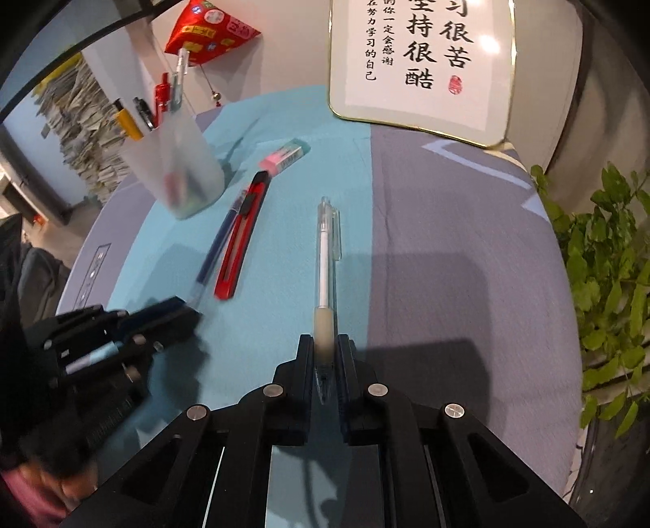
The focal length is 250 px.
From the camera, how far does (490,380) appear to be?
10.5 centimetres

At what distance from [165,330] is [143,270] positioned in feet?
0.355

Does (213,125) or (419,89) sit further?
(213,125)

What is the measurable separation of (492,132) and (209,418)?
288 millimetres

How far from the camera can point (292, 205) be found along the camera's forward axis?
18.9 centimetres

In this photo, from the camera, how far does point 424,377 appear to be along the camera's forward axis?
11.5 centimetres

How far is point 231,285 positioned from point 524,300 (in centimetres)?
19.2

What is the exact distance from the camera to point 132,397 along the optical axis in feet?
0.280

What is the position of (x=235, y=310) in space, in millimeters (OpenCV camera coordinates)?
(-57, 21, 155)

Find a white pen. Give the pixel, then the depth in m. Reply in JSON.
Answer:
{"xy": [323, 260], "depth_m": 0.151}

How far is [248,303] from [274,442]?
0.103 metres

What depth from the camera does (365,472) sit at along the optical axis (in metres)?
0.097

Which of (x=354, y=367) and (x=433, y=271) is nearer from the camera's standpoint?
(x=354, y=367)

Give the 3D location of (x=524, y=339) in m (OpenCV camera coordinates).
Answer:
(0.119, 0.037, 0.109)

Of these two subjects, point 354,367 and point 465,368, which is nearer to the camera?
point 354,367

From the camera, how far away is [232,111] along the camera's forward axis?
1.078 ft

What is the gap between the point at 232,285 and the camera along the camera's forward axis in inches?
6.31

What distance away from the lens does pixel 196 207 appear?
0.207m

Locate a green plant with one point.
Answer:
[601,252]
